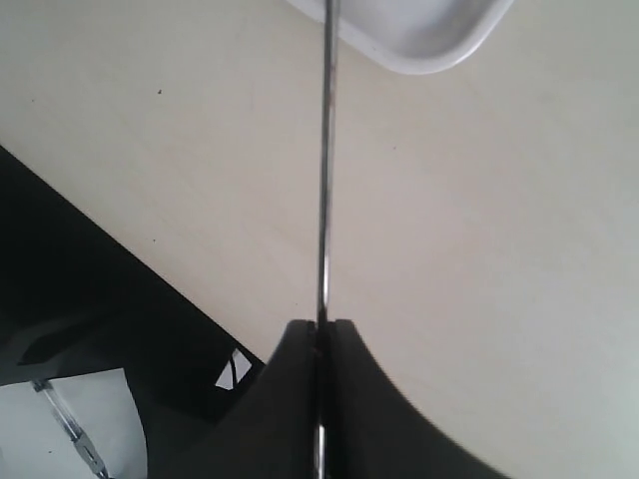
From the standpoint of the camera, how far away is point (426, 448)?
6.8 centimetres

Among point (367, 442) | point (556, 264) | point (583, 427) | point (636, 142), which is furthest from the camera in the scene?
point (583, 427)

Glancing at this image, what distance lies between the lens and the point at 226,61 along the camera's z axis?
0.771 ft

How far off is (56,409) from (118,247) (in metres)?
0.228

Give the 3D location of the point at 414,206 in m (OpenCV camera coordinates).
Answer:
(0.048, -0.007, 0.241)

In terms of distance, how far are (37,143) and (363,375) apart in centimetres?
25.3

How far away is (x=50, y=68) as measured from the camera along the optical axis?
0.834 feet

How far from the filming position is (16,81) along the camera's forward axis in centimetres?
26.1

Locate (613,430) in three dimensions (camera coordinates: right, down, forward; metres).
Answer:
(0.156, 0.111, 0.261)

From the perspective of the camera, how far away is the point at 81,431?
43.5 centimetres

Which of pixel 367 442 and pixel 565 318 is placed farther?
pixel 565 318

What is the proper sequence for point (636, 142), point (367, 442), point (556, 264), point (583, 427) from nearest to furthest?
point (367, 442)
point (636, 142)
point (556, 264)
point (583, 427)

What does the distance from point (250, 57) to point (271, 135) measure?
37 millimetres

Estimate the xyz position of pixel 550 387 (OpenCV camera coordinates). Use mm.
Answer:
(122, 88, 260)

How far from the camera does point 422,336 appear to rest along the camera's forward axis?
0.866 feet

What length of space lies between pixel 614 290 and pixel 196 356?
0.301 metres

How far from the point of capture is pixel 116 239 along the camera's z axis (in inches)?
11.12

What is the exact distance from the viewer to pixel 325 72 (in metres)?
0.226

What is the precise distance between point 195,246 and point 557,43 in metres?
0.201

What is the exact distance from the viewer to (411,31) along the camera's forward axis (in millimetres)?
214

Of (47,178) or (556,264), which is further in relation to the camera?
(47,178)

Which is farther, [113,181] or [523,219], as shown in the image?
[113,181]

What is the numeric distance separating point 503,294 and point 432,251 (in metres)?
0.041
